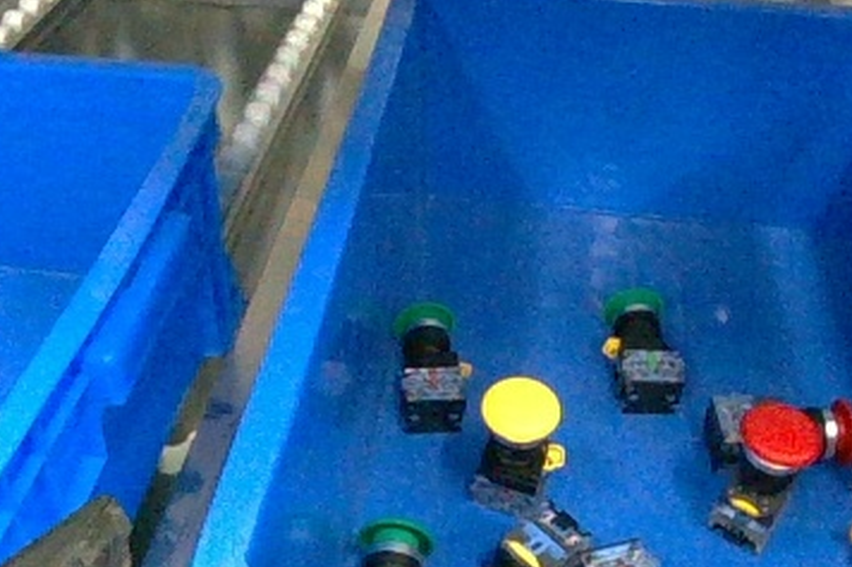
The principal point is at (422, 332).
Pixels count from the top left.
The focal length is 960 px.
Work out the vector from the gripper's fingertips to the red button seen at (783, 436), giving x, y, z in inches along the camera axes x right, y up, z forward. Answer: (7.0, -1.3, 15.4)
